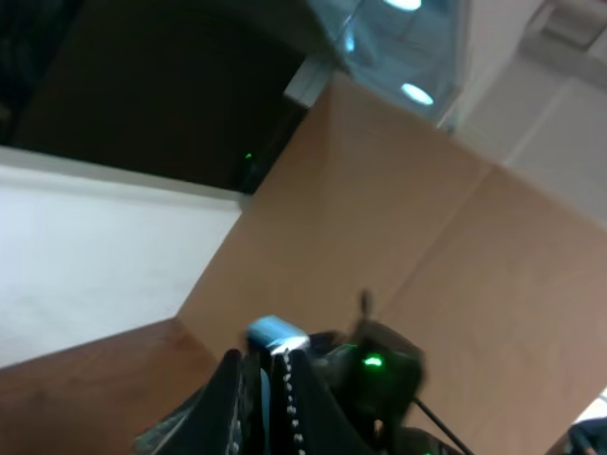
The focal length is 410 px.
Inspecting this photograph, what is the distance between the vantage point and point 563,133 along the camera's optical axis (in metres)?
2.148

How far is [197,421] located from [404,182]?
2.946 feet

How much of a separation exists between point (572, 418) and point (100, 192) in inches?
36.79

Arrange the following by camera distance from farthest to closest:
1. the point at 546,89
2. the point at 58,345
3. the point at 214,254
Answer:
1. the point at 546,89
2. the point at 214,254
3. the point at 58,345

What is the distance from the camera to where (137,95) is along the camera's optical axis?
640mm

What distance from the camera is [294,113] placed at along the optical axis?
3.302 ft

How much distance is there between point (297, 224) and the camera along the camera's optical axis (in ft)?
3.257

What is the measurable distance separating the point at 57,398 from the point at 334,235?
25.16 inches

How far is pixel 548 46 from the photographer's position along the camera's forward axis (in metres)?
2.163

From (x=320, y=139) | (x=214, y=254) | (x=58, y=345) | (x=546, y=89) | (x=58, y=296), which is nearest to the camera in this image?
(x=58, y=296)

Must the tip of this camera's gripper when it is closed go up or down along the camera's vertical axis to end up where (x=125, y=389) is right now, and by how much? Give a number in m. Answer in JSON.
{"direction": "down", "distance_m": 0.291}

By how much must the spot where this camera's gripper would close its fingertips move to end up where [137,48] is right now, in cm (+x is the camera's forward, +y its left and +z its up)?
(49.6, 23.9, 30.1)

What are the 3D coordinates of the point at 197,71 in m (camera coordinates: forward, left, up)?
(0.717, 0.189, 0.278)

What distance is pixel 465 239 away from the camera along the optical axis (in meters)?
0.879

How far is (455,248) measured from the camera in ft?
2.902

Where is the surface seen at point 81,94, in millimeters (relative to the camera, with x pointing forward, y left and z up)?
(560, 318, 191)

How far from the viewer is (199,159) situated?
86.6 cm

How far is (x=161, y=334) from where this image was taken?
1.014 m

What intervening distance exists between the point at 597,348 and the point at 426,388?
319 mm

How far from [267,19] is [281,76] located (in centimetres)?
16.0

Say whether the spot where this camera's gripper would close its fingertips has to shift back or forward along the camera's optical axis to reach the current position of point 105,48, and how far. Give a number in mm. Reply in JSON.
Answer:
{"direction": "forward", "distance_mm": 456}

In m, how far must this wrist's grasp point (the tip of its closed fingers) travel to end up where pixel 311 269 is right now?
0.890

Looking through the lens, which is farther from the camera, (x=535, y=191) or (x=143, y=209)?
(x=535, y=191)

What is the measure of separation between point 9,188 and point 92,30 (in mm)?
235

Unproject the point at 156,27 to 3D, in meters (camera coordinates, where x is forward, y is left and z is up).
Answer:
(0.598, 0.222, 0.302)

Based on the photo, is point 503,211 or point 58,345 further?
point 503,211
